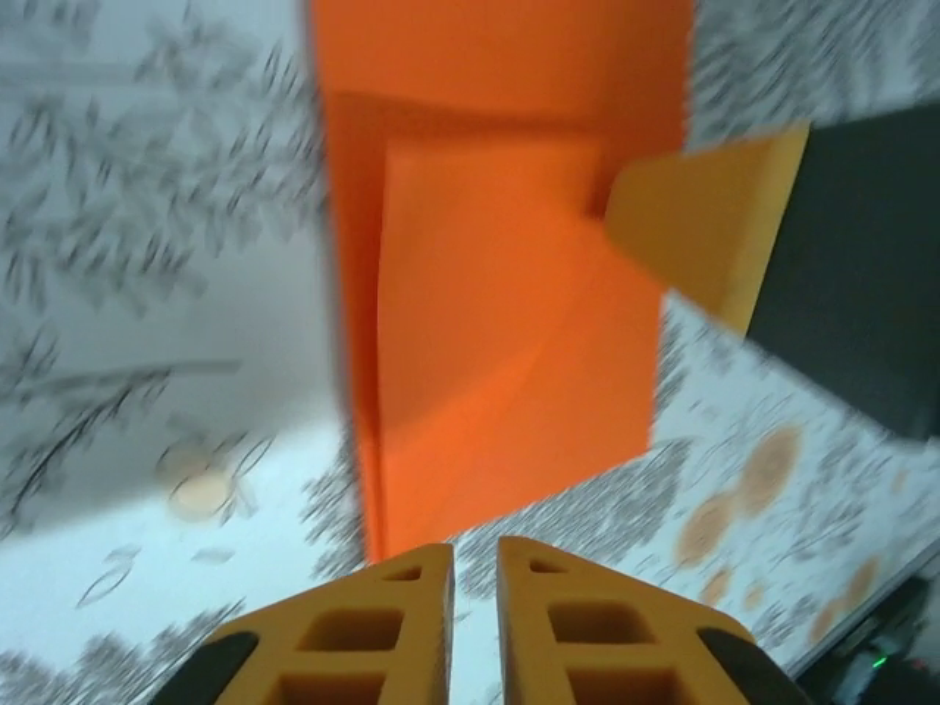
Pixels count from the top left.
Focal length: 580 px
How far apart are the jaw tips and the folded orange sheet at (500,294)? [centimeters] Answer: ~6.0 cm
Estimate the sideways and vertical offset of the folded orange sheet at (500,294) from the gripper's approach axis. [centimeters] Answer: right by 0.6 cm; up by 2.8 cm
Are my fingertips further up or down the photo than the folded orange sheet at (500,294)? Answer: down
